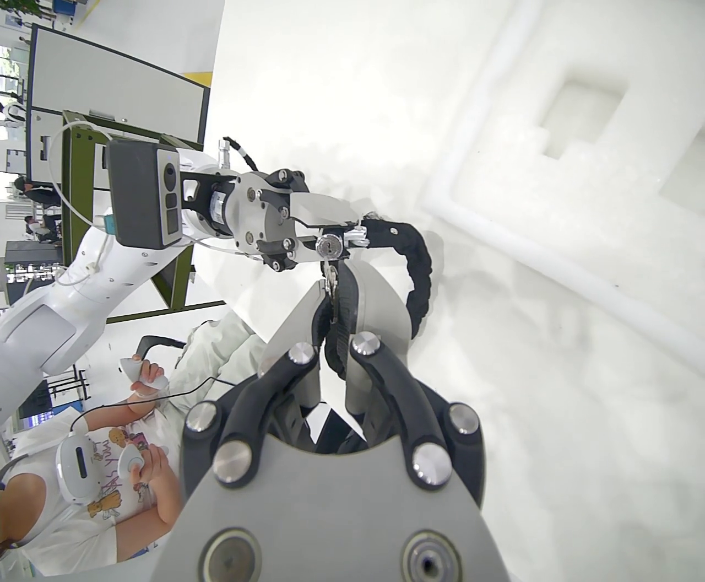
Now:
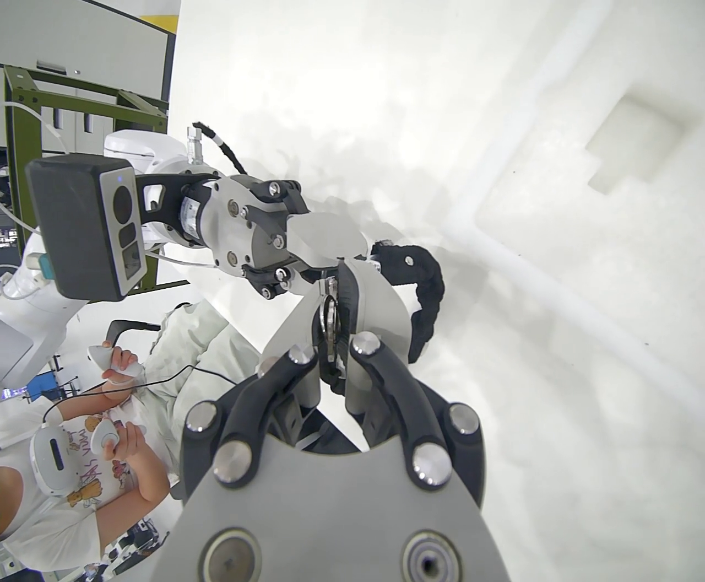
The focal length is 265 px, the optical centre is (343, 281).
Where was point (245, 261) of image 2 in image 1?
[259, 237]
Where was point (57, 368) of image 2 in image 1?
[85, 397]
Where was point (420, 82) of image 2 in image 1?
[404, 96]
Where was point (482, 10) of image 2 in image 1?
[448, 34]
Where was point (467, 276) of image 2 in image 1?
[456, 254]
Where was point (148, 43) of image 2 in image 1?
[188, 96]
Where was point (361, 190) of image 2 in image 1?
[360, 190]
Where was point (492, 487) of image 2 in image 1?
[500, 472]
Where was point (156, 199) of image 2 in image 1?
[192, 194]
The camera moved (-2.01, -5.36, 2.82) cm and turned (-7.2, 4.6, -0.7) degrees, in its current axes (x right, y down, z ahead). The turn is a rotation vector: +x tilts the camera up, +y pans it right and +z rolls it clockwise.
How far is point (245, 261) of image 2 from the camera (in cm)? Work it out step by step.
In image 1: (259, 237)
Lens distortion: small
With the camera's turn undone = (259, 237) rotated by (7.2, -4.6, 0.7) degrees = (233, 199)
Shift in y = 199 − 261 = -62 px
Pixels from centre = 199 − 281 = -82 px
Depth = (focal length × move down − pixels from centre × move ahead) ÷ shift = (265 × (-5.36) − (-82) × 2.82) ÷ (-62) = (-1420.4 − (-231.24)) ÷ (-62) = -1189.16 ÷ (-62) = 19.2 cm
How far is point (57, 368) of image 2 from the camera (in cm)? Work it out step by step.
In image 1: (85, 397)
Lens distortion: too large to triangulate
Estimated depth ≈ 409.8 cm
